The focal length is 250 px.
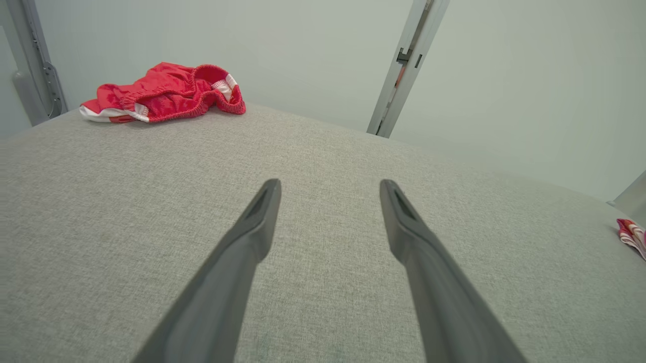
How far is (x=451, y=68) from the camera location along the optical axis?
2.174 feet

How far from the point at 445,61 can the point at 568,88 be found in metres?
0.38

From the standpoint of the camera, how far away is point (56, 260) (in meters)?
0.16

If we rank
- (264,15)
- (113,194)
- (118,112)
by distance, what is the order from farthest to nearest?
1. (264,15)
2. (118,112)
3. (113,194)

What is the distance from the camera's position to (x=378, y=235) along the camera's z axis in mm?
244

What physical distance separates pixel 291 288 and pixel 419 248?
141 mm

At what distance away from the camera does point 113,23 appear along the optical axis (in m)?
0.61

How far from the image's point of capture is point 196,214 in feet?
0.70

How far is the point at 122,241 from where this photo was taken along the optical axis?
0.596ft

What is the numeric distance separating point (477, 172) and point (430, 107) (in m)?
0.36

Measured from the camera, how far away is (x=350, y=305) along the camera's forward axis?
0.606 ft

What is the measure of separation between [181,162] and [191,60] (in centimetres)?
54.5

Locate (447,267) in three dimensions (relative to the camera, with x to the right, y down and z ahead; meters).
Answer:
(0.033, 0.025, 0.065)

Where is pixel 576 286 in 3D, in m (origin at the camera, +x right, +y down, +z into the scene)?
(0.274, 0.124, 0.251)

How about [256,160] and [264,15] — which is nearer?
[256,160]

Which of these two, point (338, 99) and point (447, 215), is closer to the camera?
point (447, 215)

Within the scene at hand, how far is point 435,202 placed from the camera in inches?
12.18

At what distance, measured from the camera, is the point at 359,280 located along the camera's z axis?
0.20 metres

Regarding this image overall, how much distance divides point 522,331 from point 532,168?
2.750ft

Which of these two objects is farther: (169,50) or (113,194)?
(169,50)

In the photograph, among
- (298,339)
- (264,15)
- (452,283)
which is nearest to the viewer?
(452,283)

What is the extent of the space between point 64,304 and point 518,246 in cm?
41.4

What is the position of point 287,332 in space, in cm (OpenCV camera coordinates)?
(-2.4, 10.8, 16.3)
